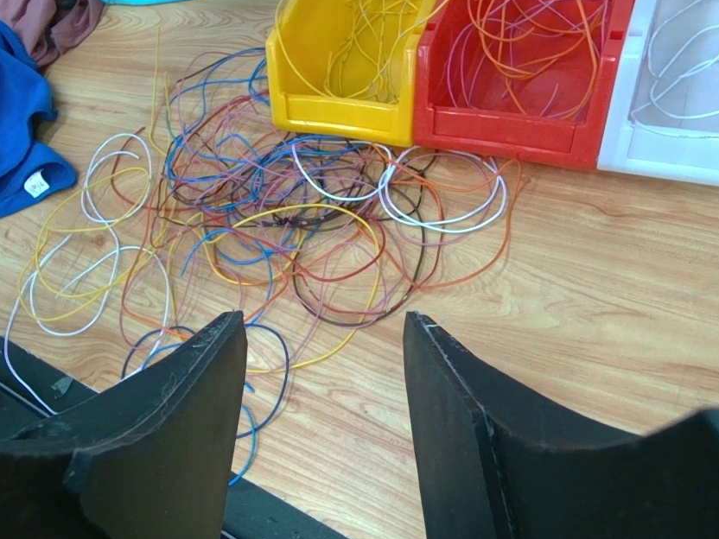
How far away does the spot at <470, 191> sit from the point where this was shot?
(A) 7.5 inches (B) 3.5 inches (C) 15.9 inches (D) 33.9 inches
C

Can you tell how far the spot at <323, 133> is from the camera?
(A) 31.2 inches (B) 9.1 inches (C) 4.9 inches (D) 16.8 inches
D

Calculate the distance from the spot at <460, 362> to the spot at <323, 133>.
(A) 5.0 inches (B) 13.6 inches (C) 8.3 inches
B

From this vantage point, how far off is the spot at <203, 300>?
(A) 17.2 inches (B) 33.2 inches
A

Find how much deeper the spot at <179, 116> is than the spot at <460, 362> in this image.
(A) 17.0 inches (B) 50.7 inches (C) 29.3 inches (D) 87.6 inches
A

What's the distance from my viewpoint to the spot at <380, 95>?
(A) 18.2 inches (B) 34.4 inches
A

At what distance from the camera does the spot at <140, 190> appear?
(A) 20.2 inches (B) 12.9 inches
A

